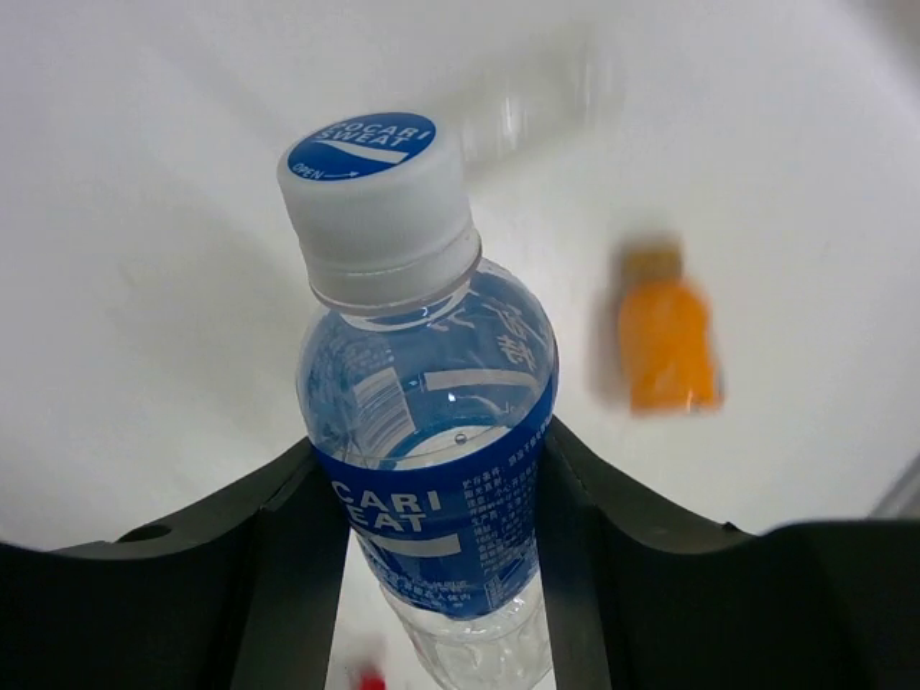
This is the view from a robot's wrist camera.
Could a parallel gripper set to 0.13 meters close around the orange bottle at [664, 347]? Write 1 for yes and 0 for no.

1

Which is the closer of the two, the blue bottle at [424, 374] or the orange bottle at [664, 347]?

The blue bottle

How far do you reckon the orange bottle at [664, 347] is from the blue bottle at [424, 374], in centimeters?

30.1 centimeters

